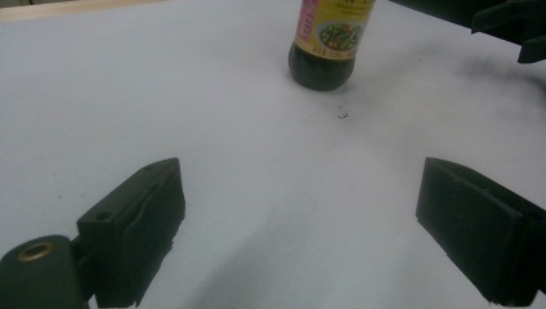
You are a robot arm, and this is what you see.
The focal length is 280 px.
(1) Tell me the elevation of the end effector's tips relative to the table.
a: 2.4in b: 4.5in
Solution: a
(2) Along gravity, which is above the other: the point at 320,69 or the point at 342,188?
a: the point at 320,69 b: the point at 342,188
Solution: a
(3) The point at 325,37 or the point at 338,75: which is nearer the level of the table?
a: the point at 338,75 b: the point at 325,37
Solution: a
